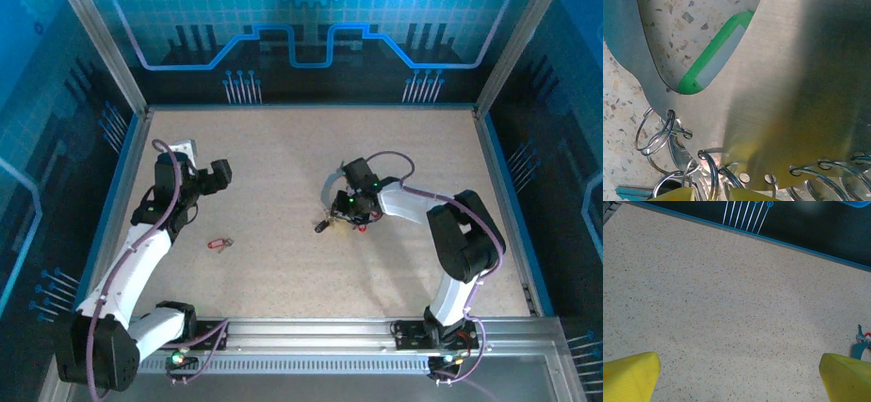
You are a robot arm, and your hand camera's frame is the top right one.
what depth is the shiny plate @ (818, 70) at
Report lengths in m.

about 0.081m

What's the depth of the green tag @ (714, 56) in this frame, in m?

about 0.098m

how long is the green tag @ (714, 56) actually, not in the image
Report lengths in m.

about 0.040m

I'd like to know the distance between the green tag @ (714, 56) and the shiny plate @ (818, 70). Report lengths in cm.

about 3.6cm

